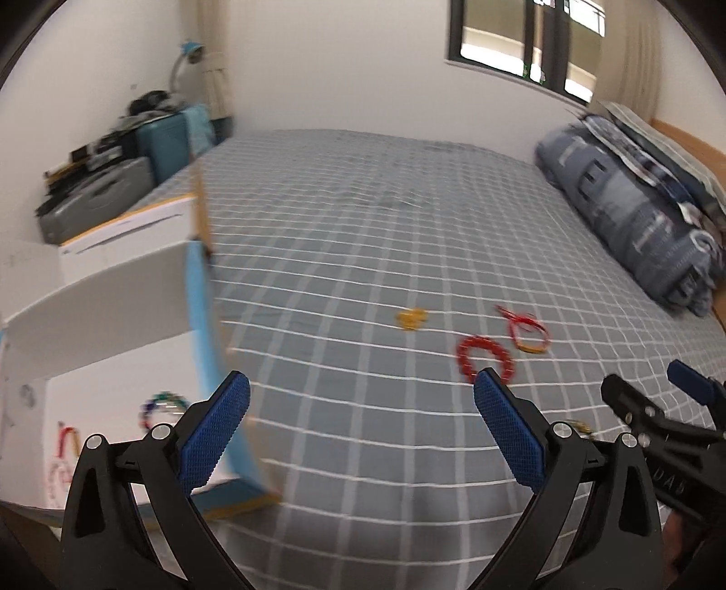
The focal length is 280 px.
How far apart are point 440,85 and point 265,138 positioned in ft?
2.504

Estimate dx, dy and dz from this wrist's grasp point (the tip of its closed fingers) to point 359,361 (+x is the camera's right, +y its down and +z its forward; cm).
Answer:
(-0.2, 3.2, 15.9)

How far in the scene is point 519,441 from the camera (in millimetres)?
68

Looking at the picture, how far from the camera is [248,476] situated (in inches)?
4.58

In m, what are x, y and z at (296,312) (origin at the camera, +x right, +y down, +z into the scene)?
(-0.080, 0.017, 0.338)

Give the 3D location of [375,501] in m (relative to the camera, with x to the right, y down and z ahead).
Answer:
(0.012, 0.165, 0.183)

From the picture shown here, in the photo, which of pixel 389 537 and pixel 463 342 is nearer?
pixel 389 537

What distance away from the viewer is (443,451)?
0.217m

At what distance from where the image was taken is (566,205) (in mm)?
775

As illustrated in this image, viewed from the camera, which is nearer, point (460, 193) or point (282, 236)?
point (282, 236)

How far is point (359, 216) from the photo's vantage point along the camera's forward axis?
56.9cm

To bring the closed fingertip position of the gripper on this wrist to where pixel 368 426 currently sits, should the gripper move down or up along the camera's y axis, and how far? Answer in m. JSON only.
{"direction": "down", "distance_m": 0.082}

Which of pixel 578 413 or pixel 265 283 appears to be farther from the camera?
pixel 265 283

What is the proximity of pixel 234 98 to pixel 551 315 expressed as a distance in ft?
4.732

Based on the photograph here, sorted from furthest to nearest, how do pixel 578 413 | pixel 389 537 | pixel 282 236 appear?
1. pixel 282 236
2. pixel 578 413
3. pixel 389 537

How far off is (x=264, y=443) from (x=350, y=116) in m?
1.197

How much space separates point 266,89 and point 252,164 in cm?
48.9

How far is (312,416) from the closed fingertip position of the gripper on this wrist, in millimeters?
141

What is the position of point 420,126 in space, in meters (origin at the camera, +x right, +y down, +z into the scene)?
(0.248, -0.719, 0.994)

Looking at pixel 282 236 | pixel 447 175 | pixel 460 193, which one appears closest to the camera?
pixel 282 236

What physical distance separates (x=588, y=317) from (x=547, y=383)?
0.196 m

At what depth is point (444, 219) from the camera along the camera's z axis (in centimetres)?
59.7

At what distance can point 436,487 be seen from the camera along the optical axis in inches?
7.53

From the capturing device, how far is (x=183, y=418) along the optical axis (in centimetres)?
7.1

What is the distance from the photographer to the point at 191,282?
0.194 metres

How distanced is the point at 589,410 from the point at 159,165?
1.302 meters

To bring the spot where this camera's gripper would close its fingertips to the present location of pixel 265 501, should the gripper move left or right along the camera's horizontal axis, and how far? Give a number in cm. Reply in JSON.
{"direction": "left", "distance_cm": 7.2}
